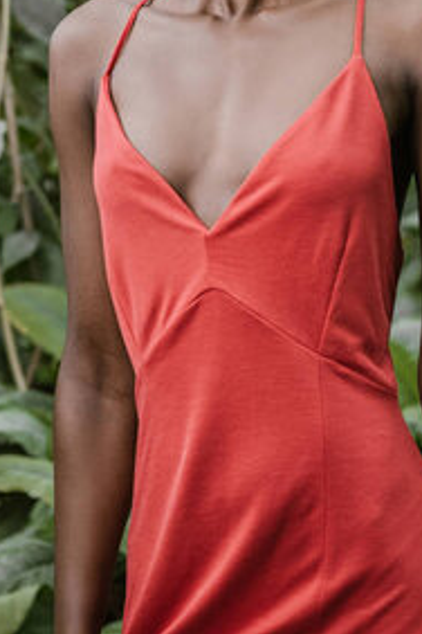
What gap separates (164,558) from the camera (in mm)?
1214

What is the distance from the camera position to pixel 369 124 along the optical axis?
1197mm

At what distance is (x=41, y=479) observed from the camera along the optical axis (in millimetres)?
2329

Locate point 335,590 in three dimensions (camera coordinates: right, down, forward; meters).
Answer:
(0.10, 0.22, 1.18)

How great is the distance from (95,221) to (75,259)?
46mm

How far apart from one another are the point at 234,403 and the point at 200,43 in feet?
1.06

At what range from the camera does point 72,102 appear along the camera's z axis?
137 centimetres

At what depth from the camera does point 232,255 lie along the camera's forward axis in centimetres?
119

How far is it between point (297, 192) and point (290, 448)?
21 centimetres

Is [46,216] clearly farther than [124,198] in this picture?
Yes

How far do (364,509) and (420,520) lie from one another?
51 mm

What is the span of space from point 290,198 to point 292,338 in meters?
0.11

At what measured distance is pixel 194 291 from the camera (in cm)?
119

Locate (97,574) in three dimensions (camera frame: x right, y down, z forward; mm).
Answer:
(-104, 236, 1363)

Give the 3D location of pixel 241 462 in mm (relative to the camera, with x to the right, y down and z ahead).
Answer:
(24, 117, 1195)

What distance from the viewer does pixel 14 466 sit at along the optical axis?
240 cm

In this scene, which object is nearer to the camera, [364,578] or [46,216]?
[364,578]

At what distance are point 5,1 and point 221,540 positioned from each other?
1716mm

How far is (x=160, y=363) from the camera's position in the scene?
4.01 ft

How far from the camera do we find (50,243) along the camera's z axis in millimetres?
2869
